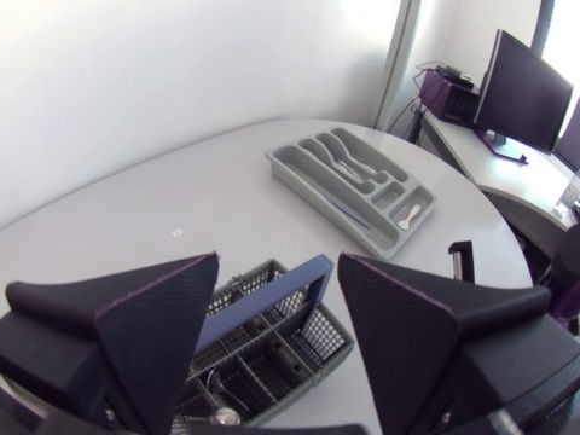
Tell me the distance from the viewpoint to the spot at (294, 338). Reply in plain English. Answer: The distance from the camera to the spot at (294, 338) comes out to 37.7 centimetres.
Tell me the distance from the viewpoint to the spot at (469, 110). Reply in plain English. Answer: The distance from the camera to the spot at (469, 110) comes out to 106.3 centimetres.
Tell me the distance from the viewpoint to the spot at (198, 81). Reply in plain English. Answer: The distance from the camera to the spot at (198, 81) comes out to 60.4 centimetres.
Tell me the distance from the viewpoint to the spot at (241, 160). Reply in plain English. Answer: The distance from the camera to the spot at (241, 160) comes out to 67.5 centimetres.
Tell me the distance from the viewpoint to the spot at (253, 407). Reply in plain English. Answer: The distance from the camera to the spot at (253, 407) comes out to 30.4 centimetres.
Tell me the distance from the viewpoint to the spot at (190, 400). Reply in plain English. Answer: The distance from the camera to the spot at (190, 400) comes out to 28.9 centimetres.
